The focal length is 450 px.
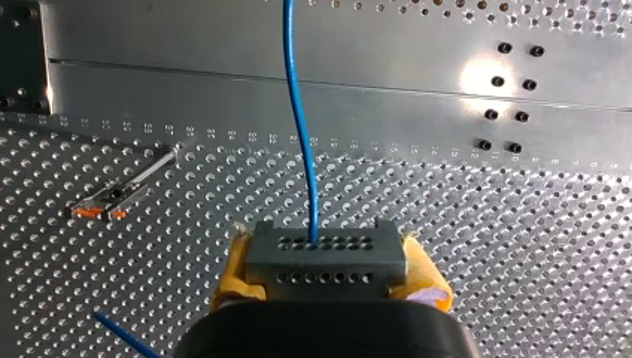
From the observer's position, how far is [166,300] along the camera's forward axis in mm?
492

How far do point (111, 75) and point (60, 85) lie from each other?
0.049 m

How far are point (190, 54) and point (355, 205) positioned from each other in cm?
21.4

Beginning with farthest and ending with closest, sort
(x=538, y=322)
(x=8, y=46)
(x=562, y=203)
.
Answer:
(x=538, y=322) → (x=562, y=203) → (x=8, y=46)

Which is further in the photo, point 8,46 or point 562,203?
point 562,203

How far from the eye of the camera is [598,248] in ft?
1.566

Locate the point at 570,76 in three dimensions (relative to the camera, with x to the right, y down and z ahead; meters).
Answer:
(0.236, -0.107, 0.422)

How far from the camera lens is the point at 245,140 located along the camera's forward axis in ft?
1.438

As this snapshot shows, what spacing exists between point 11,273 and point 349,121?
1.289ft

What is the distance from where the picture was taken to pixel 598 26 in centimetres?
40.8

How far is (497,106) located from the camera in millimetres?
430

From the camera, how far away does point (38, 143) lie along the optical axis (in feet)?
1.435

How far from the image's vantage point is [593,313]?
0.502 metres

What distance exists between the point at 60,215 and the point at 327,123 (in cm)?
28.8

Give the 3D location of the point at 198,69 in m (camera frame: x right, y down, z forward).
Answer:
(-0.110, -0.113, 0.417)

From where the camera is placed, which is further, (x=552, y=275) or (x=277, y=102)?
(x=552, y=275)

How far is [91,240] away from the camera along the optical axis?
1.544 feet

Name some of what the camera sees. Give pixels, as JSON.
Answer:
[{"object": "blue cable", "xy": [300, 112]}, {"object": "grey connector", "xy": [327, 252]}]
